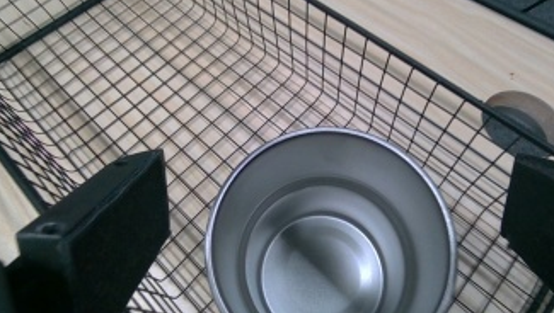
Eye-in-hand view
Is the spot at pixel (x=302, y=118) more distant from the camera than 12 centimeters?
yes
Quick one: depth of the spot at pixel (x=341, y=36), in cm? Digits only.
26.4
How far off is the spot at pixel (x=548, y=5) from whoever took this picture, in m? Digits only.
1.117
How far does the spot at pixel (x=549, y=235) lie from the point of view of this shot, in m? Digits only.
0.073
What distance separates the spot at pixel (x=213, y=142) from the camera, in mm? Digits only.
234
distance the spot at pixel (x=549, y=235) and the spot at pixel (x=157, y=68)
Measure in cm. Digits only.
24.9
